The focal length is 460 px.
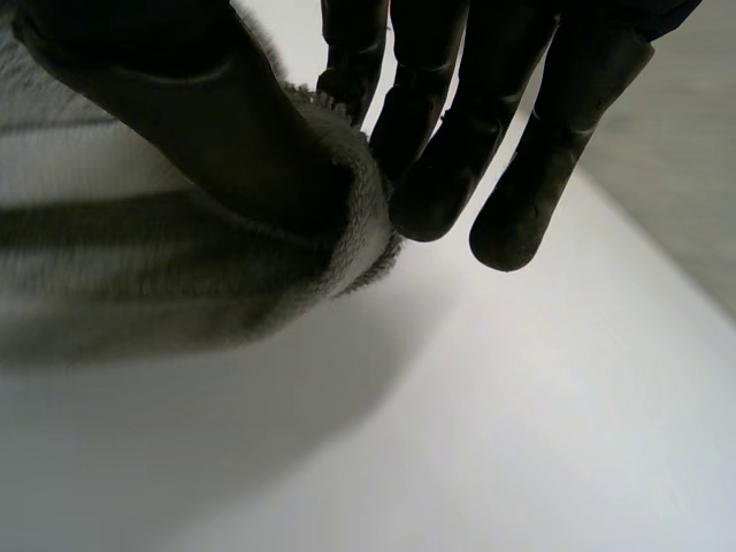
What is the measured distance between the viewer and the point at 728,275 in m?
0.54

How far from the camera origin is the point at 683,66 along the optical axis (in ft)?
1.67

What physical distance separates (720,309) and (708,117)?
229mm

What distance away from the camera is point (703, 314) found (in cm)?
48.9

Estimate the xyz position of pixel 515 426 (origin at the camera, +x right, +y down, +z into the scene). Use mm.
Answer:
(80, 81, 238)

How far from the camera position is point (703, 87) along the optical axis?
1.656 ft

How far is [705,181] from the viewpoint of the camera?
527mm

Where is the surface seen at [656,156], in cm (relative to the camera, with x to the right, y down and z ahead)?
(35.6, -14.1, 54.8)

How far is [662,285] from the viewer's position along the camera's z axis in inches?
18.71

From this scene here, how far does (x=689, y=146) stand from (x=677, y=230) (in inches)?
3.96

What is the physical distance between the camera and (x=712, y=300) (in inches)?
21.85

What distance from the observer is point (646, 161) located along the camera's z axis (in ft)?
1.82

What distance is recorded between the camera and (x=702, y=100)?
50.8 cm

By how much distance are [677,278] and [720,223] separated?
0.08 m

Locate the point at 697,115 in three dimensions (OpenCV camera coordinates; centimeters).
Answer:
(38.2, -18.0, 51.4)
